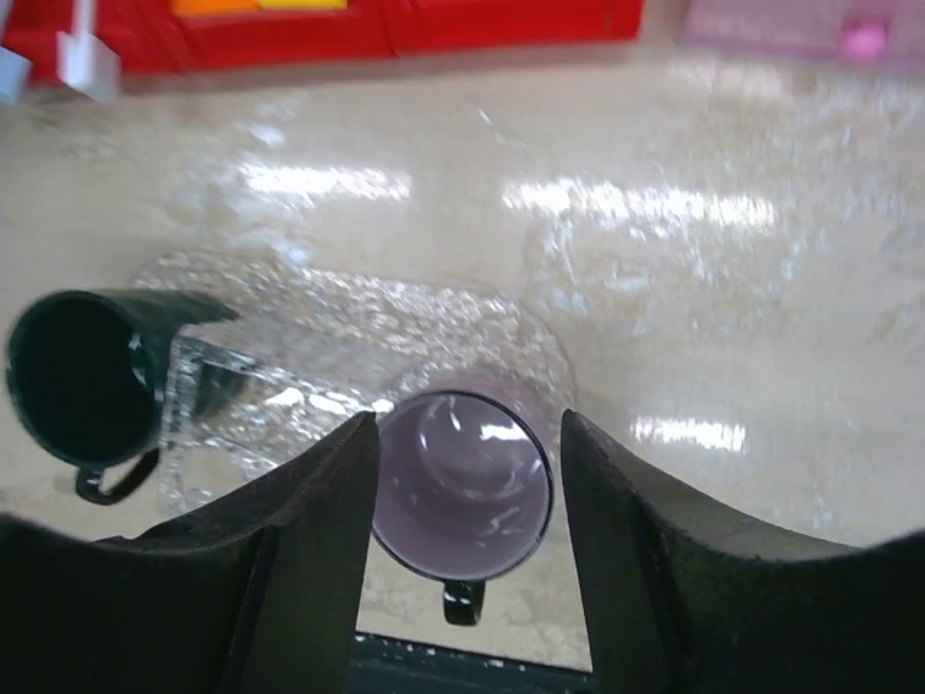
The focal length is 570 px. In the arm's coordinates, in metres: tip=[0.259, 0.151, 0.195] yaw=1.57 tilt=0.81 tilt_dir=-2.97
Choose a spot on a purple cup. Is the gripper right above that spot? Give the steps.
Purple cup: pixel (464, 499)
Spot straight below the gripper: (528, 360)
Offset right in the picture ≈ -0.034 m
Offset up in the picture ≈ -0.078 m
Picture right, in the arm's axes = (cos(yaw), sin(yaw)) = (cos(1.57), sin(1.57)) = (0.001, 1.000)
Picture up, in the arm's axes = (-sin(yaw), cos(yaw)) = (-1.000, 0.001)
Move = offset right × picture right + offset up × picture up = -0.034 × (0.001, 1.000) + (-0.078) × (-1.000, 0.001) = (0.078, -0.034) m
Target = tip + move = (0.259, 0.151) + (0.078, -0.034) = (0.337, 0.117) m
Distance to move = √(0.078² + (-0.034)²) = 0.085 m
Lined up (within 0.02 m)? 0.085 ≥ 0.02, so no
